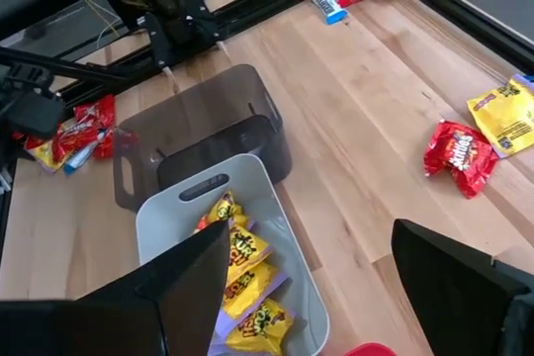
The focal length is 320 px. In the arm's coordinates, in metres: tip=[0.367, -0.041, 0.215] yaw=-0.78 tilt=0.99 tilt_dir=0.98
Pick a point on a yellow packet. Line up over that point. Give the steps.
Yellow packet: at (517, 122)
Going straight down, the gripper lands at: (365, 334)
Error right in the picture ≈ 0.187 m
Error up in the picture ≈ 0.193 m
Picture right, in the arm's axes = (cos(yaw), sin(yaw)) = (cos(-0.78), sin(-0.78)) = (0.711, -0.703)
Picture up, in the arm's axes = (-sin(yaw), cos(yaw)) = (0.703, 0.711)
Move = error right * picture right + error up * picture up = 0.187 * (0.711, -0.703) + 0.193 * (0.703, 0.711) = (0.269, 0.006) m
Target = tip + move = (0.367, -0.041) + (0.269, 0.006) = (0.636, -0.035) m
Distance to move = sqrt(0.269^2 + 0.006^2) = 0.269 m
Lined up to begin with (within 0.02 m)? 0.269 >= 0.02, so no
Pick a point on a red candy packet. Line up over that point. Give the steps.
Red candy packet: at (460, 151)
Going straight down, the gripper lands at: (365, 334)
Error right in the picture ≈ 0.122 m
Error up in the picture ≈ 0.166 m
Picture right, in the arm's axes = (cos(yaw), sin(yaw)) = (cos(-0.78), sin(-0.78)) = (0.711, -0.703)
Picture up, in the arm's axes = (-sin(yaw), cos(yaw)) = (0.703, 0.711)
Move = error right * picture right + error up * picture up = 0.122 * (0.711, -0.703) + 0.166 * (0.703, 0.711) = (0.203, 0.032) m
Target = tip + move = (0.367, -0.041) + (0.203, 0.032) = (0.570, -0.009) m
Distance to move = sqrt(0.203^2 + 0.032^2) = 0.206 m
Lined up to begin with (within 0.02 m)? 0.206 >= 0.02, so no
